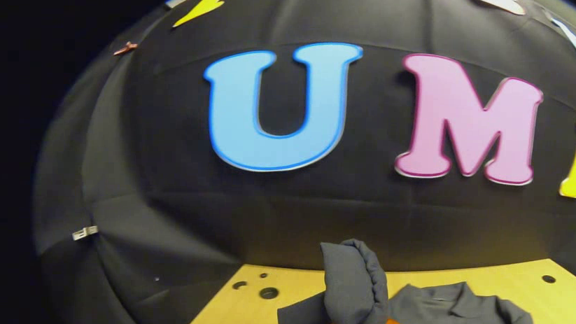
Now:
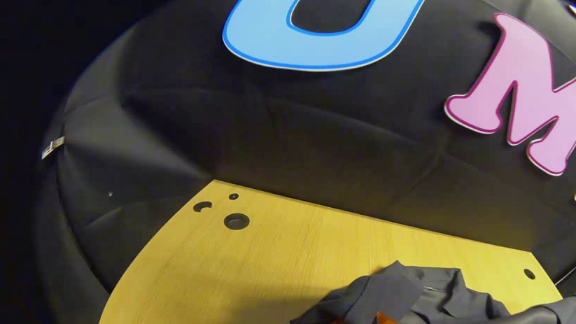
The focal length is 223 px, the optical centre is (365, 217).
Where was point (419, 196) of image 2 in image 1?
[412, 244]
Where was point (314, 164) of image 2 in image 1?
[318, 239]
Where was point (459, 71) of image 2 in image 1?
[396, 129]
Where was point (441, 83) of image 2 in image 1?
[387, 147]
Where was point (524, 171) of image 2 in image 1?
[494, 192]
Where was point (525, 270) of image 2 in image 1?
[544, 276]
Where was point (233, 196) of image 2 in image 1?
[263, 275]
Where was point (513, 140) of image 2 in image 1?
[467, 171]
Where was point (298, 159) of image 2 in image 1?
[305, 237]
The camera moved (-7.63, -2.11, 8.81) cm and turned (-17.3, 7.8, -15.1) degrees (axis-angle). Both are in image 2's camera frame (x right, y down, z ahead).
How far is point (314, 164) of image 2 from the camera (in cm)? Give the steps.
Same point in image 1: (318, 239)
Lens distortion: too large to triangulate
Depth by eye ≈ 41.9 cm
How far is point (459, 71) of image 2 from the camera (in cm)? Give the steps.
Same point in image 1: (396, 129)
Lens distortion: too large to triangulate
Depth by eye ≈ 26.4 cm
